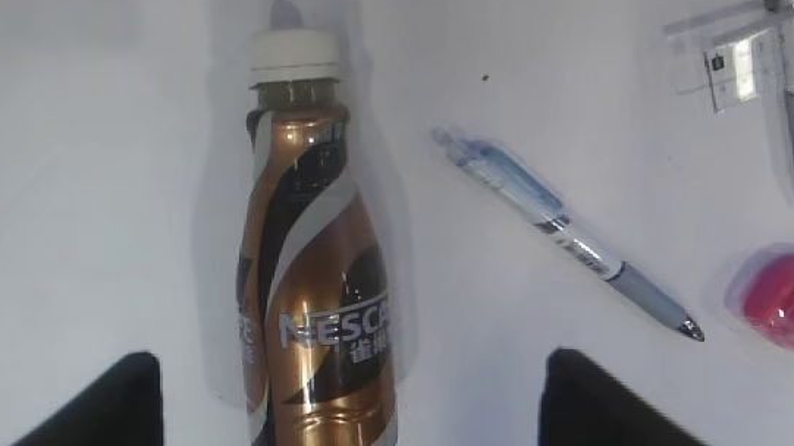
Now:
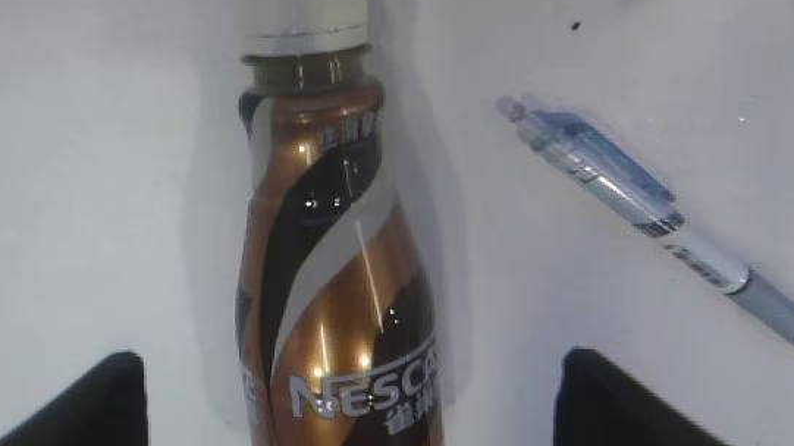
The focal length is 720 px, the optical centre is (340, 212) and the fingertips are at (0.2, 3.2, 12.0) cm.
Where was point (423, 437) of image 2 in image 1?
[377, 372]
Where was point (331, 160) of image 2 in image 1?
[312, 154]
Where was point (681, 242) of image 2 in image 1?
[569, 238]
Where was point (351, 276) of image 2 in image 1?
[325, 239]
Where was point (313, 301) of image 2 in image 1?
[298, 256]
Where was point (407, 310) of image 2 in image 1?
[366, 269]
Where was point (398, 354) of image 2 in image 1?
[360, 298]
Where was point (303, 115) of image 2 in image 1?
[293, 122]
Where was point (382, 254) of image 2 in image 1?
[347, 225]
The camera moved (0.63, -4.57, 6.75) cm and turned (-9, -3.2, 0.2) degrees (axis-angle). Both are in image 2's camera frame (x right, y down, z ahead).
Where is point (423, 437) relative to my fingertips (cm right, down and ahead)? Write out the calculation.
In image 1: (377, 372)
Lens distortion: small
Without the rotation = (377, 372) rotated by (9, 3.2, -0.2) degrees = (417, 257)
Parallax in y = 257 - 437 = -180 px
Pixels from centre = 257 - 212 = 45 px
Depth = (focal length * move down - pixels from centre * move ahead) / parallax = (720 * (-4.57) - 45 * 6.75) / (-180) = (-3290.4 - 303.75) / (-180) = -3594.15 / (-180) = 20.0 cm
Right of the camera = (x - centre x) * depth / focal length = (423 - 340) * 20.0 / 720 = 2.3 cm
Down from the camera = (y - centre y) * depth / focal length = (437 - 212) * 20.0 / 720 = 6.2 cm
Offset = (right, down, depth) - fingertips = (2.3, 6.2, 20.0) - (0.2, 3.2, 12.0) = (2.1, 3.0, 8.0) cm
Is that point where the fingertips would close? no
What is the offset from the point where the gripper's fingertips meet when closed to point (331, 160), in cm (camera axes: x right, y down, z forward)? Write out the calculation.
In image 1: (312, 154)
Lens distortion: small
Without the rotation = (312, 154) rotated by (9, 3.2, -0.2) degrees = (352, 38)
Parallax in y = 38 - 160 = -122 px
Pixels from centre = 38 - 212 = -174 px
Depth = (focal length * move down - pixels from centre * move ahead) / parallax = (720 * (-4.57) - (-174) * 6.75) / (-122) = (-3290.4 - (-1174.5)) / (-122) = -2115.9 / (-122) = 17.3 cm
Right of the camera = (x - centre x) * depth / focal length = (331 - 340) * 17.3 / 720 = -0.2 cm
Down from the camera = (y - centre y) * depth / focal length = (160 - 212) * 17.3 / 720 = -1.2 cm
Offset = (right, down, depth) - fingertips = (-0.2, -1.2, 17.3) - (0.2, 3.2, 12.0) = (-0.4, -4.4, 5.3) cm
Is that point where the fingertips would close? no
